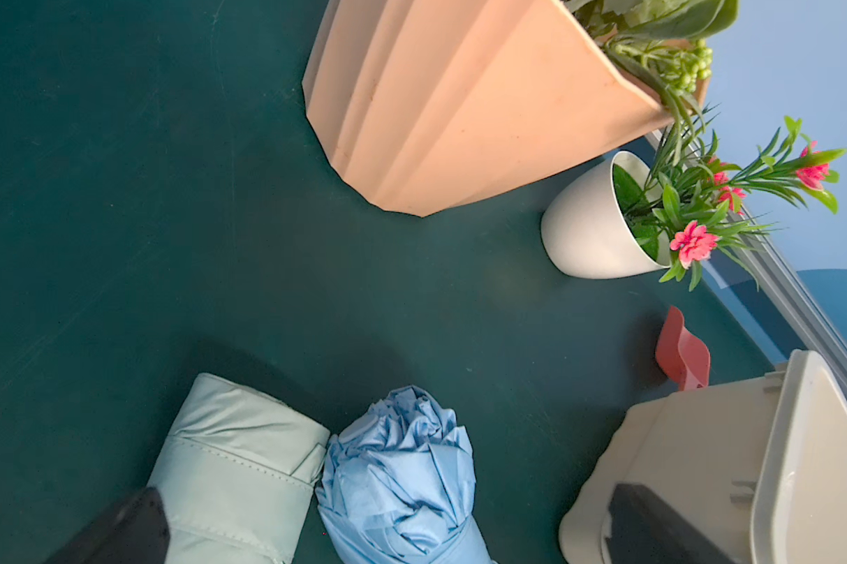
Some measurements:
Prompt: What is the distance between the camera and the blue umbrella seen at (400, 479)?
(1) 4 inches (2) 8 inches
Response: 2

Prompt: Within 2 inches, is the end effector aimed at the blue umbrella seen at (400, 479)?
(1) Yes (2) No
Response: 2

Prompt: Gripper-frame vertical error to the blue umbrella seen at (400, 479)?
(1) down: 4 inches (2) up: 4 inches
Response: 1

